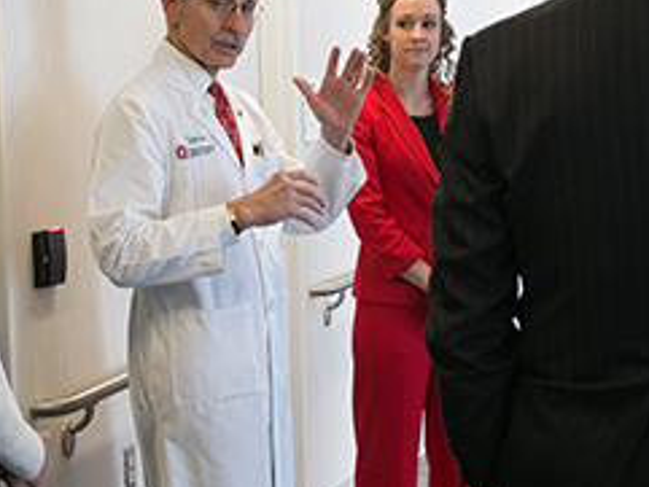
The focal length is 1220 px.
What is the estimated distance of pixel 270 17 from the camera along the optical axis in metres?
4.18

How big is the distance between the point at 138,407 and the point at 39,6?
93 centimetres

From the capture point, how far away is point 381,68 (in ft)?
11.5

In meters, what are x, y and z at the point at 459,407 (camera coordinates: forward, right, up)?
(1.72, 0.19, -0.23)

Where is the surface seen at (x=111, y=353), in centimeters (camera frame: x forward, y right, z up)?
(309, -52, -27)

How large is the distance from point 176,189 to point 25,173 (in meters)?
0.35

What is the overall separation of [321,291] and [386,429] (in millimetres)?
993

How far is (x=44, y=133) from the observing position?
9.23ft

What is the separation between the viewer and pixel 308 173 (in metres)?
2.68

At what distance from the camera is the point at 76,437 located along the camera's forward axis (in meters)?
2.95

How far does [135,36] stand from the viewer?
320 cm

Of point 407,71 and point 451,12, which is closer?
point 407,71

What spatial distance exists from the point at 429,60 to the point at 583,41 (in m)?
1.90

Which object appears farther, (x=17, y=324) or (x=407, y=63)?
(x=407, y=63)

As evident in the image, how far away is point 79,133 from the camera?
2.95 meters

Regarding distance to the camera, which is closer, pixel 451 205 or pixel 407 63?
pixel 451 205

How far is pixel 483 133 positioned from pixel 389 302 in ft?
5.63

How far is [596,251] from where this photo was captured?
1579 mm

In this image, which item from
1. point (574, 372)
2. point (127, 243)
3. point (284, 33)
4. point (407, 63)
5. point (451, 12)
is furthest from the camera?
point (451, 12)

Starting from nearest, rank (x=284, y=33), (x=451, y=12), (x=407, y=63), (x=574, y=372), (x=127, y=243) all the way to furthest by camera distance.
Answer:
(x=574, y=372) < (x=127, y=243) < (x=407, y=63) < (x=284, y=33) < (x=451, y=12)

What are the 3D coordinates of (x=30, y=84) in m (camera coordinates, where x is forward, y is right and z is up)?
(2.77, -0.65, 0.35)

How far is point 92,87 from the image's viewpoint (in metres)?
3.01

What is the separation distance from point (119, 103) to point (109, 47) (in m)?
0.52
